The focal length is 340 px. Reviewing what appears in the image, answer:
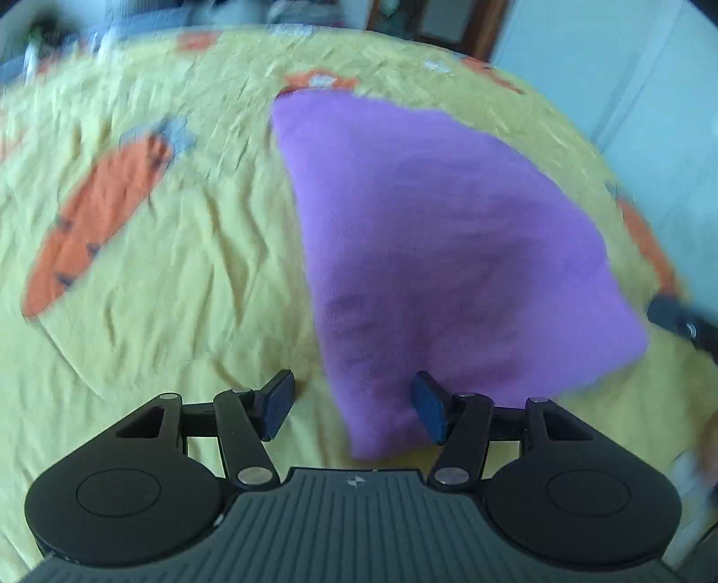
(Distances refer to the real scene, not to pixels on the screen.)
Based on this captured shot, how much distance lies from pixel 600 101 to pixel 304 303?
3.237ft

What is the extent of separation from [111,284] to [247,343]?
0.097 m

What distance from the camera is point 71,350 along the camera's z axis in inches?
5.28

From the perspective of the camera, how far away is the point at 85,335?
0.141 m

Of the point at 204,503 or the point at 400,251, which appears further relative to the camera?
the point at 400,251

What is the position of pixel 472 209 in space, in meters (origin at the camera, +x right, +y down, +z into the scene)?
(0.077, -0.059, 0.206)

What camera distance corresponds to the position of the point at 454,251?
0.609 ft

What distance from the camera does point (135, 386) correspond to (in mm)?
135

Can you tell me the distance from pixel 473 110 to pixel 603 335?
0.339 meters

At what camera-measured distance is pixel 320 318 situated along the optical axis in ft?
0.523

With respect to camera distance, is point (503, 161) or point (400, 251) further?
point (503, 161)

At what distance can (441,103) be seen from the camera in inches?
14.27

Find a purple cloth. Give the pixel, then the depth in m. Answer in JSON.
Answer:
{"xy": [439, 251], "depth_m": 0.183}

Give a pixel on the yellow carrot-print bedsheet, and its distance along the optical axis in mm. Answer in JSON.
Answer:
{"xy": [188, 251], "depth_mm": 182}

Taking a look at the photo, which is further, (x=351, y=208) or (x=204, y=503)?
(x=351, y=208)

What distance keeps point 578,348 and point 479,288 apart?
0.079 meters

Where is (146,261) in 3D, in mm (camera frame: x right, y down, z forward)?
(-127, -23, 174)

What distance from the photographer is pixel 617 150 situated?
0.593 m

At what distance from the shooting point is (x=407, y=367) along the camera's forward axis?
5.97 inches
